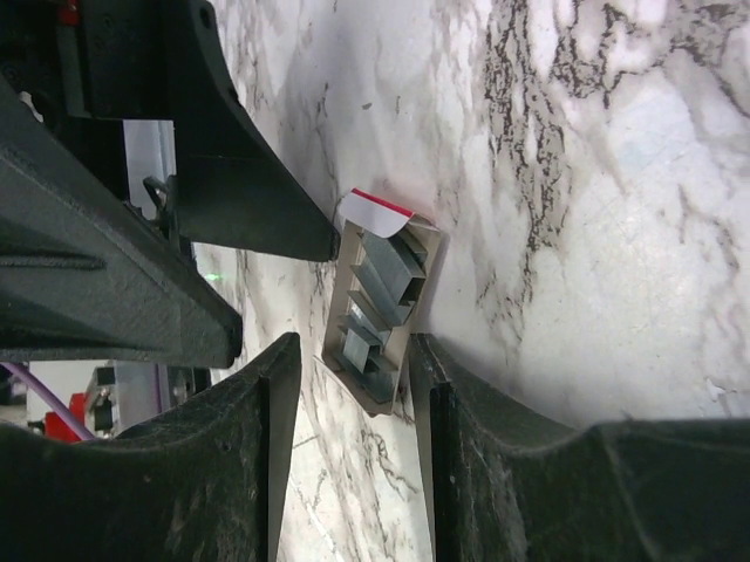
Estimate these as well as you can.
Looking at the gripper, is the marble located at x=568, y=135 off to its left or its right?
Easy: right.

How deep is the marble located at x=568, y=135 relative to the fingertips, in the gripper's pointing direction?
Around 1.7 centimetres to go.

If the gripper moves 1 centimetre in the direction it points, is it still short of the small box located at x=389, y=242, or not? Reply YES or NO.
YES

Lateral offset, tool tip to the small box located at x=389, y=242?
1.1 centimetres to the right to line up with the small box located at x=389, y=242.

